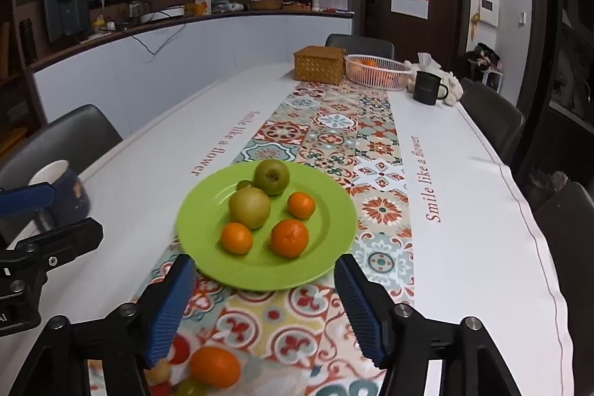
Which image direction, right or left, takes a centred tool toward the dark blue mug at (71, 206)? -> left
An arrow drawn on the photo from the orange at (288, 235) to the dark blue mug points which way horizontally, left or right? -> left
